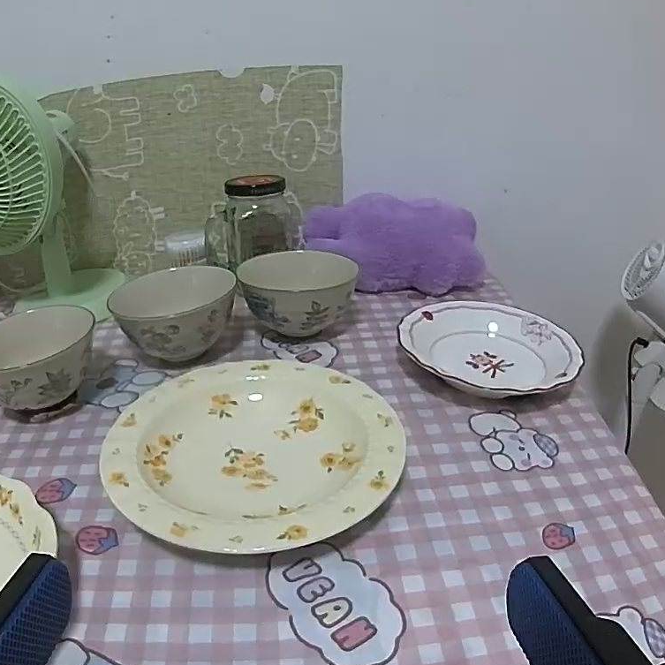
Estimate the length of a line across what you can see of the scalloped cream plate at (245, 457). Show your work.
True span ≈ 20.1 cm
Edges: (101, 457), (404, 457)
Span in the image = 404 - 101 = 303 px
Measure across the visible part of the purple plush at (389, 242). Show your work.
True span ≈ 21.2 cm
Edges: (305, 238), (475, 248)
Span in the image = sqrt((475 - 305)^2 + (248 - 238)^2) = 170 px
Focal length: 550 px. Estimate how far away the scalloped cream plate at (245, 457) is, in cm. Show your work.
Distance = focal length * true span / span in the image = 550 * 20.1 / 303 = 36.5 cm
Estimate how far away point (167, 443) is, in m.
0.391
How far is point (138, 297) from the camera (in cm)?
52.7
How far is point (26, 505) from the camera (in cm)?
31.5
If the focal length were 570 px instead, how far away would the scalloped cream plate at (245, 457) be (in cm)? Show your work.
Distance = focal length * true span / span in the image = 570 * 20.1 / 303 = 37.8 cm
